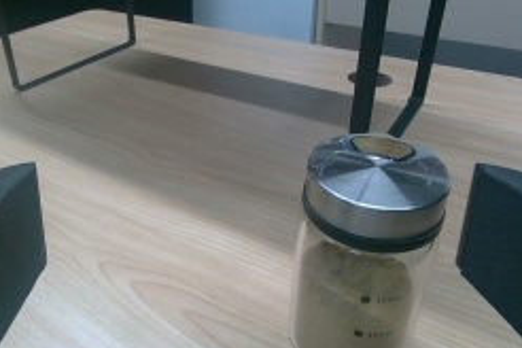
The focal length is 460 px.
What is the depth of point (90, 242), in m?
0.368
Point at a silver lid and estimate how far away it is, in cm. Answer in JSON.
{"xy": [376, 187], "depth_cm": 20.2}
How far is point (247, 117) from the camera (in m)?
0.553
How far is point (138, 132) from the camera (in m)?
0.530
